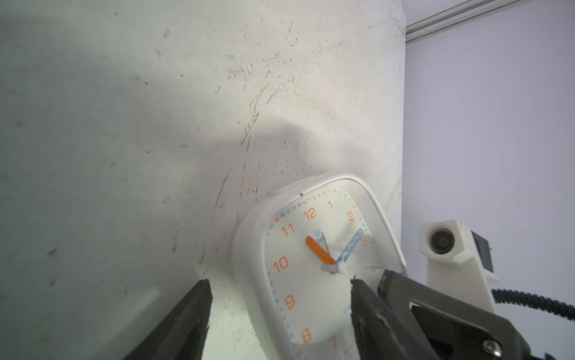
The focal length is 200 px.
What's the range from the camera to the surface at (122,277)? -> 79 mm
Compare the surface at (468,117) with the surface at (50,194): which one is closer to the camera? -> the surface at (50,194)
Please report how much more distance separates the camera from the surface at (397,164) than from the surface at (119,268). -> 368 mm
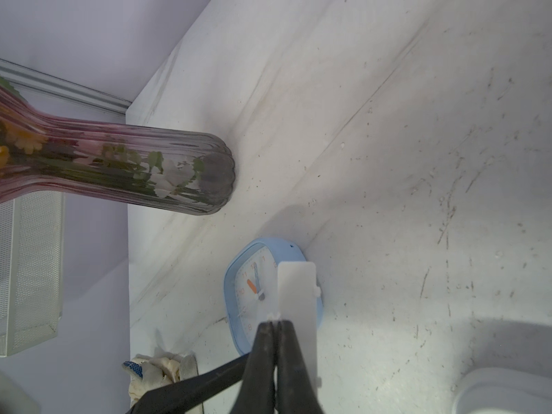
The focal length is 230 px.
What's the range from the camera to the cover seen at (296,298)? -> 101 mm
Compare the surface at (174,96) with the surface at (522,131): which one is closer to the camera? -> the surface at (522,131)
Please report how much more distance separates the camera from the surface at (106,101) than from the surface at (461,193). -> 424 mm
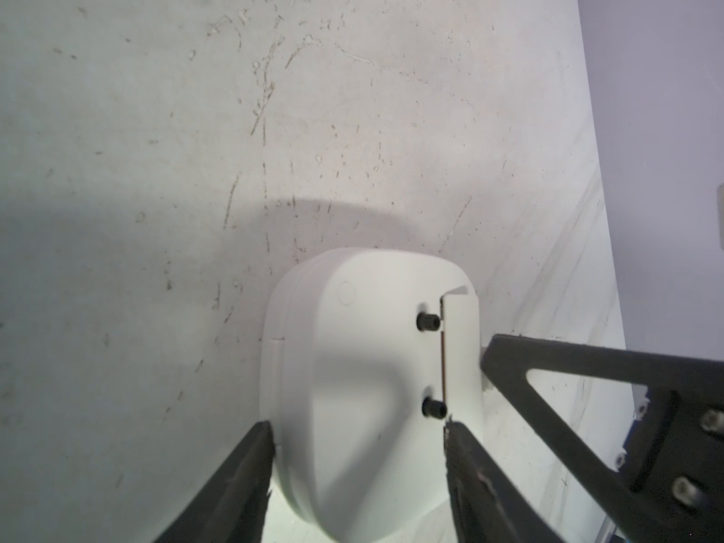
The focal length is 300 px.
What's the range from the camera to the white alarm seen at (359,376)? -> 97 mm
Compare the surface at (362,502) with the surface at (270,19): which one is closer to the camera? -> the surface at (362,502)
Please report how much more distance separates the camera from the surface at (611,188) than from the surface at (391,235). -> 291 mm
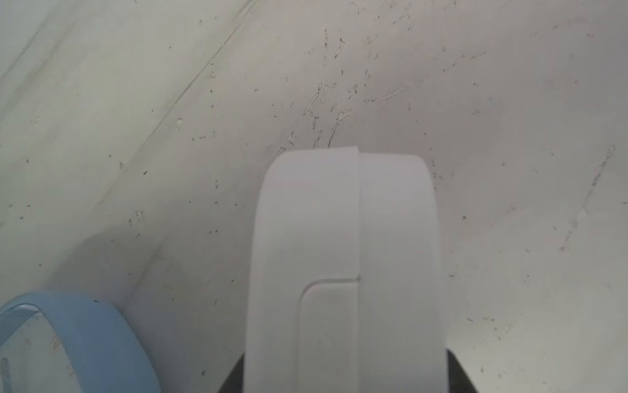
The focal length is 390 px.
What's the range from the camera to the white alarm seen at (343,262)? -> 78 mm
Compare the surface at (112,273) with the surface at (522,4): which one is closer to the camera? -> the surface at (522,4)
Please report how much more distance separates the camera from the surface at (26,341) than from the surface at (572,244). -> 41 mm
